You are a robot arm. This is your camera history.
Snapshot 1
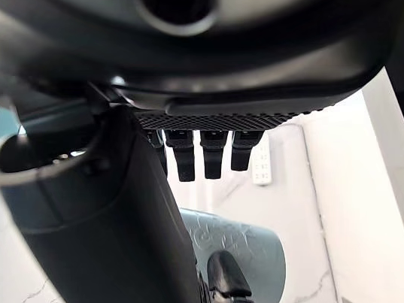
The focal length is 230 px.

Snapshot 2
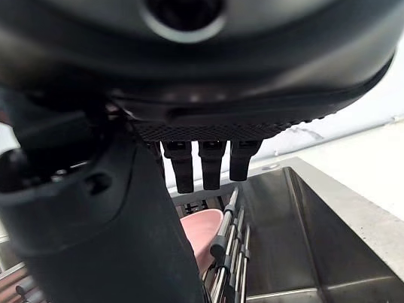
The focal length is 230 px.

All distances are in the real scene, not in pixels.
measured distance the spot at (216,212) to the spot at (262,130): 303 mm
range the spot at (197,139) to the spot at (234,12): 50 mm
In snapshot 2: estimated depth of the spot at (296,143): 505 mm
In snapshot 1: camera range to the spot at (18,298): 693 mm
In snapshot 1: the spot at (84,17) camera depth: 44 mm
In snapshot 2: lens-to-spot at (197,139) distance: 90 mm
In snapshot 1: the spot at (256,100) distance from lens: 61 mm
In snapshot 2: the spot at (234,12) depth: 47 mm
